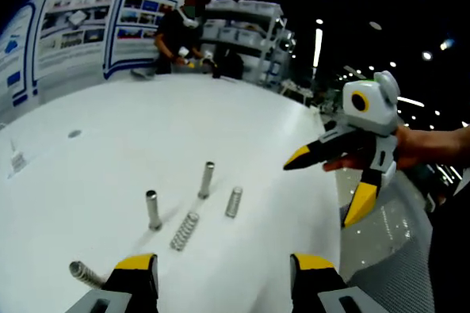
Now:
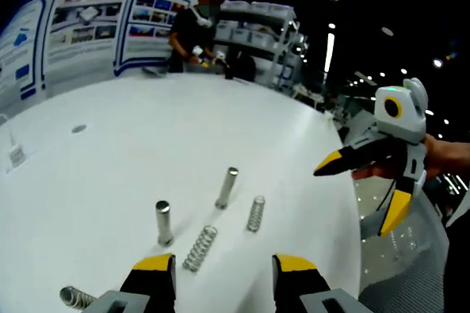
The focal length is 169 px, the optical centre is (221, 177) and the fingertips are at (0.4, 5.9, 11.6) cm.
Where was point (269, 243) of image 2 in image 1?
[246, 228]
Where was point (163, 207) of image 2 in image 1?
[151, 195]
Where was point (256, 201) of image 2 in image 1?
[234, 191]
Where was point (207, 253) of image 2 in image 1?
[191, 236]
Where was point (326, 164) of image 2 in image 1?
[295, 158]
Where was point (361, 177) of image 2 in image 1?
[331, 169]
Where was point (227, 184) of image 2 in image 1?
[206, 176]
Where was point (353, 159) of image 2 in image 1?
[321, 153]
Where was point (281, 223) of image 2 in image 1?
[259, 212]
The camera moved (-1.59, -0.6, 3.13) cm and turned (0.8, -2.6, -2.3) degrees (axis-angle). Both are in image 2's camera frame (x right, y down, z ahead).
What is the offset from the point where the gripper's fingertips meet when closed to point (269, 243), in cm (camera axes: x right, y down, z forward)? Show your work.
Same point in image 1: (246, 228)
Lens distortion: too large to triangulate
Estimated depth: about 18.3 cm
Right of the camera: about 5.6 cm
Down from the camera: about 7.8 cm
Offset = (right, down, depth) - fingertips = (5.6, 7.8, 18.3) - (0.4, 5.9, 11.6) = (5.2, 1.9, 6.7) cm
Would the fingertips close on that exact spot? no
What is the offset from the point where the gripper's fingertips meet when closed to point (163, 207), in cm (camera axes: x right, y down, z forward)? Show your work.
Same point in image 1: (151, 195)
Lens distortion: small
Without the rotation = (151, 195) rotated by (-0.8, 2.6, 2.3) degrees = (159, 194)
Shift in y = 194 - 207 = -13 px
Pixels from centre = 194 - 177 = 17 px
Depth = (focal length * move down - pixels from centre * move ahead) / shift = (169 * (-0.6) - 17 * 3.13) / (-13) = (-101.4 - 53.21) / (-13) = -154.61 / (-13) = 11.9 cm
Right of the camera: about -4.3 cm
Down from the camera: about 2.2 cm
Offset = (right, down, depth) - fingertips = (-4.3, 2.2, 11.9) - (0.4, 5.9, 11.6) = (-4.7, -3.7, 0.3) cm
Would the fingertips close on that exact spot? no
